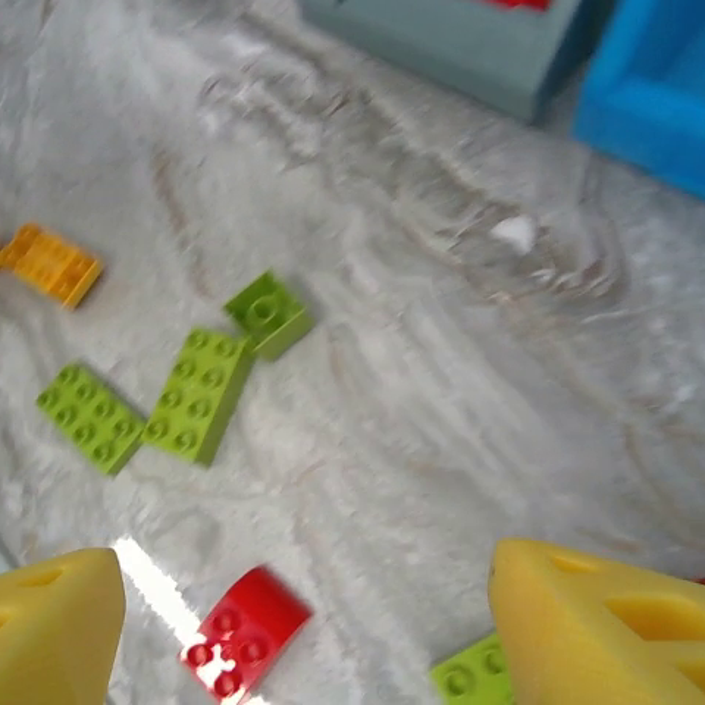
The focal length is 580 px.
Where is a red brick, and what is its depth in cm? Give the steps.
Location: (246, 632)
Edges: (213, 609), (274, 662)
Size in the image = sqrt((274 - 213)^2 + (662 - 609)^2) = 81 px
Actual size ≈ 3.2 cm
Distance from the camera = focal length * actual size / size in the image = 580 * 3.2 / 81 = 22.9 cm
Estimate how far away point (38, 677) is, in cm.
6.6
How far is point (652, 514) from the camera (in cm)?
22.8
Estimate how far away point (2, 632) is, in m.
0.065
